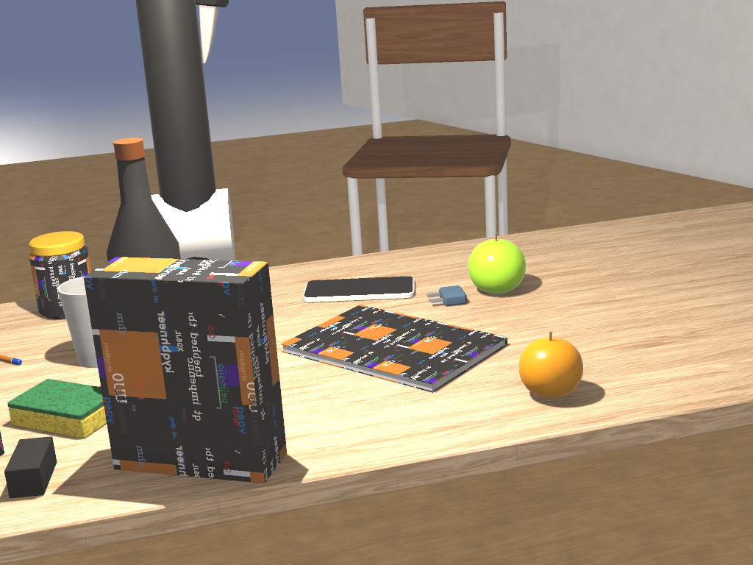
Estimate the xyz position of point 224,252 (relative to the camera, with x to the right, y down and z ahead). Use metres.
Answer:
(-0.193, -0.038, 1.367)

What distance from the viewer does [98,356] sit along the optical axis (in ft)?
3.378

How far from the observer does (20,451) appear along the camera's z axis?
3.460 feet

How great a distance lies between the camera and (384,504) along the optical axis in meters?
2.160

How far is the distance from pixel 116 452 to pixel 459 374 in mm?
396

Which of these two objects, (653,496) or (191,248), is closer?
(191,248)

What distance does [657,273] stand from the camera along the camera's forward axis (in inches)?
59.86

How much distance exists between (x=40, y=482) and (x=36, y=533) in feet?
0.212

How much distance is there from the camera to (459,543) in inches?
79.23

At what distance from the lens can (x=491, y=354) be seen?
1.283m

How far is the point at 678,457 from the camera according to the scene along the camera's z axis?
2.264 meters

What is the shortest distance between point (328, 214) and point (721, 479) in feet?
7.686

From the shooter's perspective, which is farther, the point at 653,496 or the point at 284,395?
the point at 653,496

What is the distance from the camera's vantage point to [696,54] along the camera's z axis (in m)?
4.293

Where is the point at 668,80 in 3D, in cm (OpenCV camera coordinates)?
(120.5, -83.5, 444.7)

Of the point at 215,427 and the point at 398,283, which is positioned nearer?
the point at 215,427

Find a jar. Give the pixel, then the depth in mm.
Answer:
(56, 268), 1461 mm

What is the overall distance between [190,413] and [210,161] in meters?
0.437
